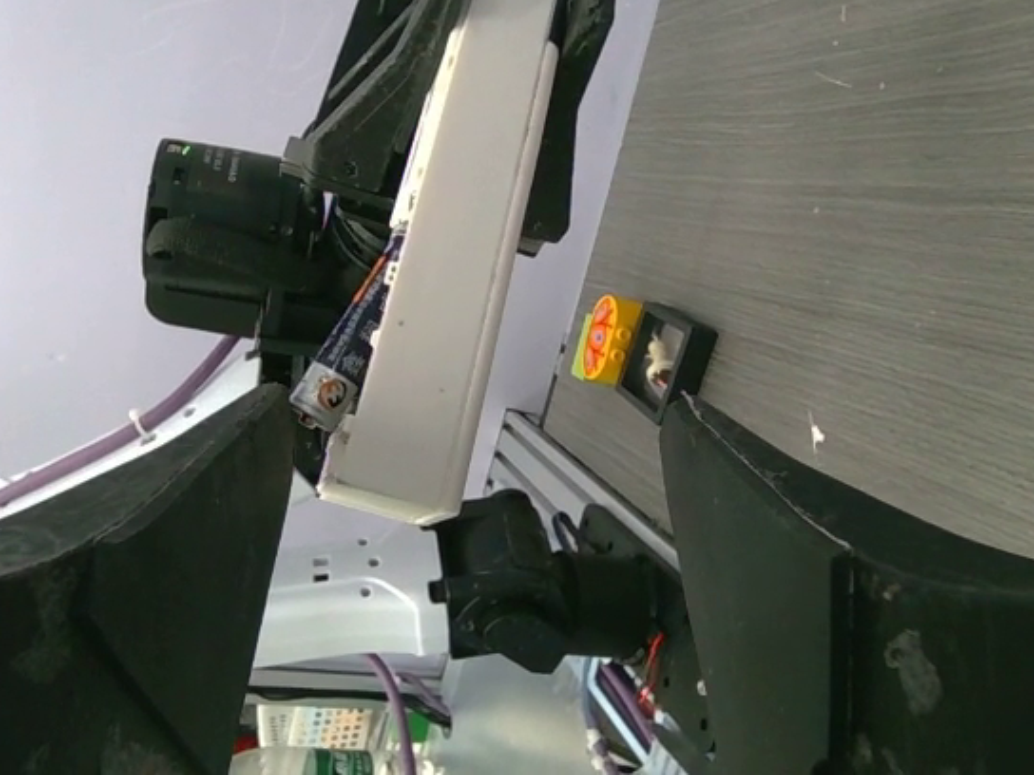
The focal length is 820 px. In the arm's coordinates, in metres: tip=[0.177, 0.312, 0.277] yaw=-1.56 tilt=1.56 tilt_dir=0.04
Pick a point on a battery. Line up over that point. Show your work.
Battery: pixel (335, 377)
Spot straight below the gripper: (476, 414)
Offset right in the picture: about -0.006 m
Offset up in the picture: about 0.005 m
Picture right, in the arm's axes = (cos(yaw), sin(yaw)) = (cos(-1.56), sin(-1.56)) = (0.011, -1.000)
Picture up, in the arm's axes = (-sin(yaw), cos(yaw)) = (1.000, 0.011)
Move = offset right * picture right + offset up * picture up = -0.006 * (0.011, -1.000) + 0.005 * (1.000, 0.011) = (0.005, 0.006) m
Target = tip + move = (0.177, 0.312) + (0.005, 0.006) = (0.182, 0.318) m
Distance to move = sqrt(0.005^2 + 0.006^2) = 0.008 m
Lined up to begin with (within 0.02 m)? 0.008 < 0.02, so yes
